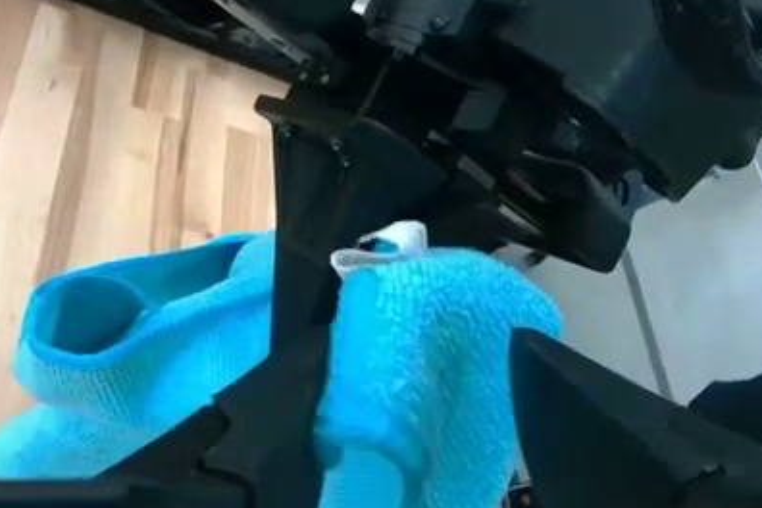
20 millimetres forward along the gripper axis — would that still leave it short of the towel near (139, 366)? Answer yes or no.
Yes.
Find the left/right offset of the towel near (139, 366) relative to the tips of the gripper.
Left by 0.076 metres.
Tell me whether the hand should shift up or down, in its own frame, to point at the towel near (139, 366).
Down.
